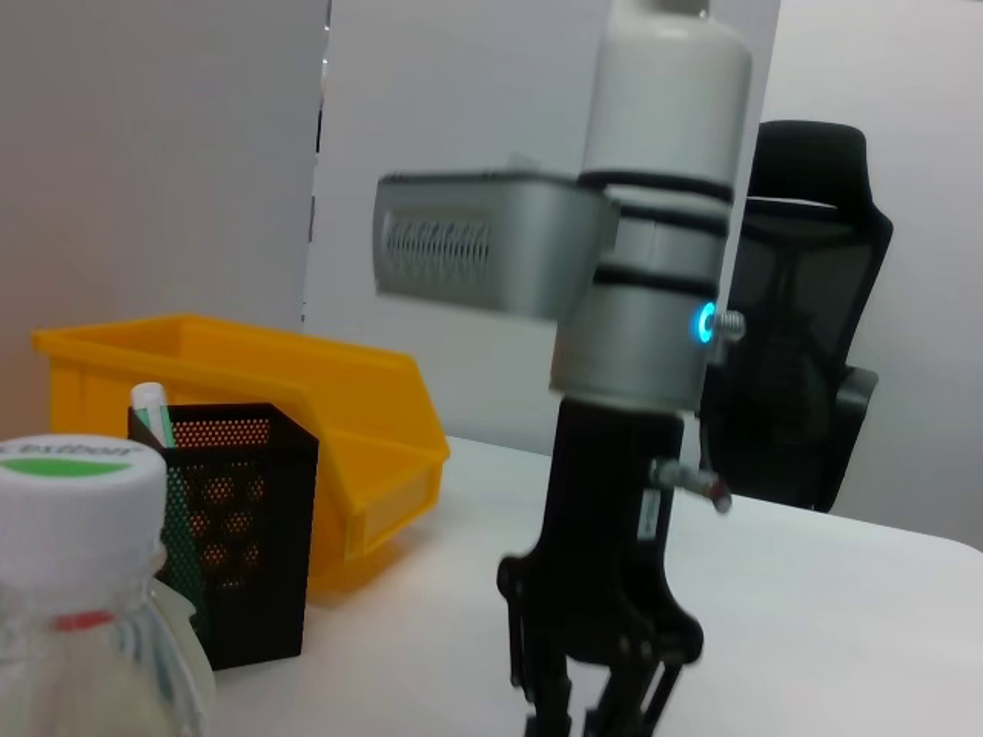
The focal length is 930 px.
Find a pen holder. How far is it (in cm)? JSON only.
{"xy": [240, 522], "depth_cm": 42.2}
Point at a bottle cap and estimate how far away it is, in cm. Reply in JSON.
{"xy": [69, 478], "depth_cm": 15.4}
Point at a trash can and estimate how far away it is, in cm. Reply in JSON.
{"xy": [307, 399], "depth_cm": 48.8}
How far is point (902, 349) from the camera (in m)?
2.465
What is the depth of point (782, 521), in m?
0.750
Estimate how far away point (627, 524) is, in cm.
31.1
